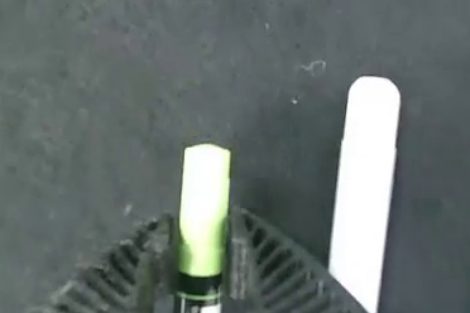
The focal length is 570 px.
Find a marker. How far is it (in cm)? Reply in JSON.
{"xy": [205, 197], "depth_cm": 12.4}
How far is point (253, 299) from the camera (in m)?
0.105
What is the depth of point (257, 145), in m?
0.141
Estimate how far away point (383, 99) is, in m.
0.136
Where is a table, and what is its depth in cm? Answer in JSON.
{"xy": [25, 6], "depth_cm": 13.6}
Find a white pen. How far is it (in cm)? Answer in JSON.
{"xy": [364, 183], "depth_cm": 13.9}
